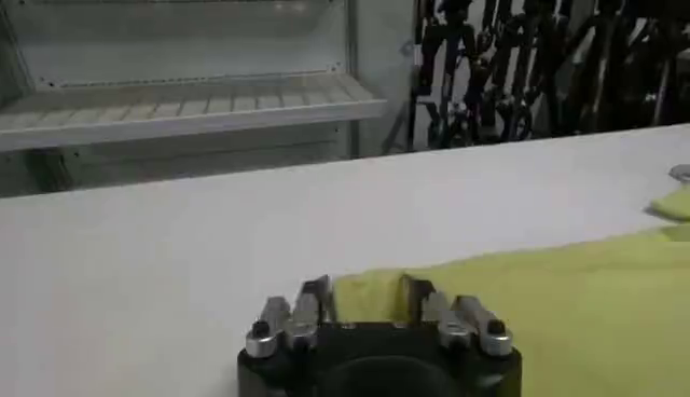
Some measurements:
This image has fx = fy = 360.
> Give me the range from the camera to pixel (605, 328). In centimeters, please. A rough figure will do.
Around 21cm.
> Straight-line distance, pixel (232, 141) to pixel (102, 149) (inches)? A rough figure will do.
Around 15in, point to point.
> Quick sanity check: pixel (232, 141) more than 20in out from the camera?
Yes
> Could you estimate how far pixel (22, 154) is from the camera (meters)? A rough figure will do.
About 0.98m.
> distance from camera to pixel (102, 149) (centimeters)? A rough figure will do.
105cm or so.
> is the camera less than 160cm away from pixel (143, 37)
Yes
